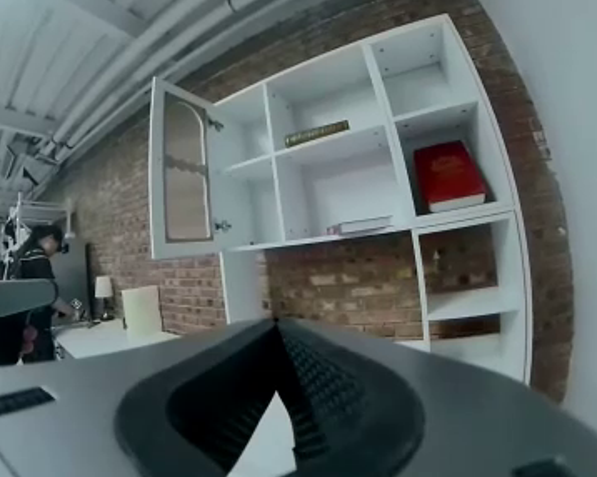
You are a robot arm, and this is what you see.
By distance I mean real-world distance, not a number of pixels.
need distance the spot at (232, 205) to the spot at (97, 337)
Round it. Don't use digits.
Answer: one hundred forty-three centimetres
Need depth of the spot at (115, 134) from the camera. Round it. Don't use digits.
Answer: one hundred ninety-three centimetres
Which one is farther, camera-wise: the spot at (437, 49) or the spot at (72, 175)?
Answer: the spot at (72, 175)
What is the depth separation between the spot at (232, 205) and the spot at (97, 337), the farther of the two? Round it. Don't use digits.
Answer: thirty-eight centimetres
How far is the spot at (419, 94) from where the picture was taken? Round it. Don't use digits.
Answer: eighty-five centimetres
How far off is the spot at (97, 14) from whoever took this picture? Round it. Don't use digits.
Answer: ninety centimetres
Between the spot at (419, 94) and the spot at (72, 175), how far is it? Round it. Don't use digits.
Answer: three hundred seventy-one centimetres
